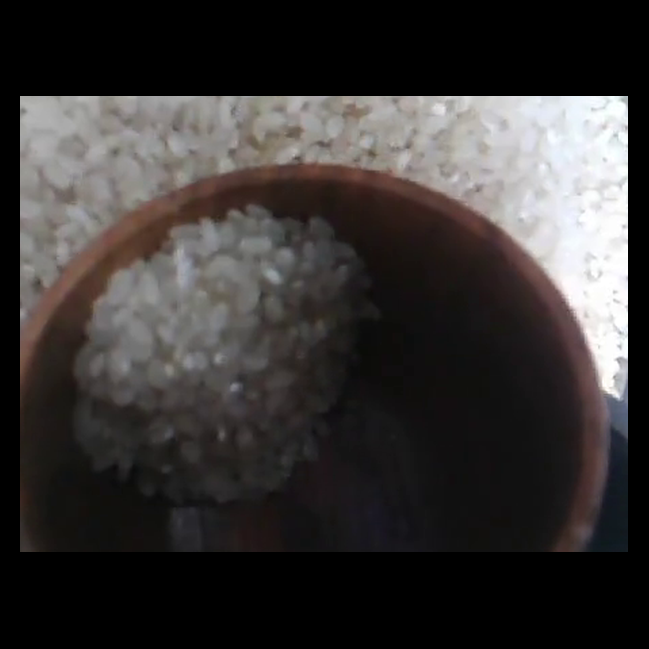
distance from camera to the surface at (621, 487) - 0.090m
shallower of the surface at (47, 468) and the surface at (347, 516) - The surface at (47, 468)
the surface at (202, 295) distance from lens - 0.103m
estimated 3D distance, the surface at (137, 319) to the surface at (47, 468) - 0.024m
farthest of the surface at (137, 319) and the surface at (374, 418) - The surface at (374, 418)
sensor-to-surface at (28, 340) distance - 0.087m
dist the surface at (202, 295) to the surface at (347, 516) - 0.051m
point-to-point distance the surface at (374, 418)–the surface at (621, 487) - 0.050m
